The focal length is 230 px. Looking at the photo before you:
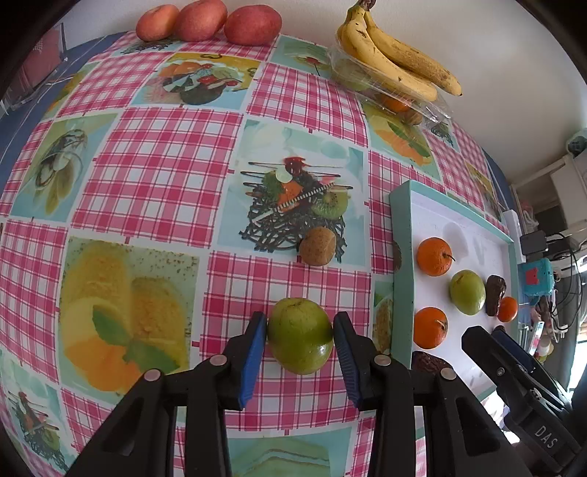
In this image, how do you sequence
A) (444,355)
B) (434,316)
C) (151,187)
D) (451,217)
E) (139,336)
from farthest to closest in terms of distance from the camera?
(451,217) → (444,355) → (434,316) → (151,187) → (139,336)

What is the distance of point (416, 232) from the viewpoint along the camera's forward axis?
20.1 centimetres

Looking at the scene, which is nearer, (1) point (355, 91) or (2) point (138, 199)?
(2) point (138, 199)

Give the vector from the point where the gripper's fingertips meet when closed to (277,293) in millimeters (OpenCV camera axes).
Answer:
(-13, -11, 19)

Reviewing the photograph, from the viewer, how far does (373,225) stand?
0.189 metres

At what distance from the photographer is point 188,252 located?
136mm

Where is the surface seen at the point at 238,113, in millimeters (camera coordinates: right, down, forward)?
(-53, -129, 166)

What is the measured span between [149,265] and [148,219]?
3.2 centimetres

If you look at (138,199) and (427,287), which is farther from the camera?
(427,287)

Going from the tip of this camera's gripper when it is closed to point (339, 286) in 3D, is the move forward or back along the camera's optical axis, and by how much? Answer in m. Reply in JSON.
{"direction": "forward", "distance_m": 0.035}

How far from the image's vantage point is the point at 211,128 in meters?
0.156

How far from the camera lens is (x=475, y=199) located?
0.867ft

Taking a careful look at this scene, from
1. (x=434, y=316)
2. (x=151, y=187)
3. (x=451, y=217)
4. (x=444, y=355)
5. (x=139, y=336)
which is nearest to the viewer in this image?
(x=139, y=336)

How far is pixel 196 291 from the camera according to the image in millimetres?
133

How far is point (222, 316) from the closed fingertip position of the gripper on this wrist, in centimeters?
4.8

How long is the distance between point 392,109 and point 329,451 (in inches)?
15.67

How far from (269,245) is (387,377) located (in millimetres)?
114

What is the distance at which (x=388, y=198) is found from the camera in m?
0.202

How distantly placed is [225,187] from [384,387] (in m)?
0.155

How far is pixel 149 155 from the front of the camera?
136 millimetres

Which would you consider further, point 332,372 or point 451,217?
point 451,217

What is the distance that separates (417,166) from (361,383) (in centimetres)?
25.0

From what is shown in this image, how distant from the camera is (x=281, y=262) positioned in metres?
0.155

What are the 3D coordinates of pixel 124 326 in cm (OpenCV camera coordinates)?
(-11.3, 4.4, 11.1)

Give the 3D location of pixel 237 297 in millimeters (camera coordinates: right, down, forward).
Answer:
(-39, 25, 141)

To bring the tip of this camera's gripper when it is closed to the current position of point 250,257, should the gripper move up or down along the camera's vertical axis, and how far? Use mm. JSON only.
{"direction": "up", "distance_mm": 35}

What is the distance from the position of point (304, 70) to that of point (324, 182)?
184mm
